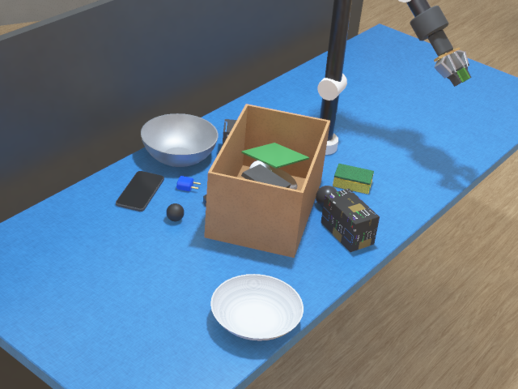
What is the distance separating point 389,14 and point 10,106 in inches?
141.29

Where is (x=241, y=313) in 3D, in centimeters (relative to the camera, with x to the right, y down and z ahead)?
(-3.4, 23.0, 168.1)

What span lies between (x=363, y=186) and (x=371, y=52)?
761 millimetres

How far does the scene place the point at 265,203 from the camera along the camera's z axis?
1774 mm

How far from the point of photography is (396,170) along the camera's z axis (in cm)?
214.0

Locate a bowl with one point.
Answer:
(256, 306)

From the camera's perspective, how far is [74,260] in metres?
1.773

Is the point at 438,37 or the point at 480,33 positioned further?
the point at 480,33

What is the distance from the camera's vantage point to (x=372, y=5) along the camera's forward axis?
16.968 feet

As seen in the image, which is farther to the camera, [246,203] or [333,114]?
[333,114]

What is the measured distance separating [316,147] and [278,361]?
3.288 ft

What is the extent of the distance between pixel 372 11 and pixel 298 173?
324.3 cm

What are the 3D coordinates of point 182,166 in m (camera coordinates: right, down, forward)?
(-0.181, -0.066, 2.049)

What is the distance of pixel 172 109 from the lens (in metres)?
2.295

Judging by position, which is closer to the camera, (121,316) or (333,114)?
(121,316)

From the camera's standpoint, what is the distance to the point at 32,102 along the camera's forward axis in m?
1.887

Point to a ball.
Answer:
[175, 212]

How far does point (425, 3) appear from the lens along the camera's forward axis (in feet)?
6.294

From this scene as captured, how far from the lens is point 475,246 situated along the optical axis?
3.352 metres
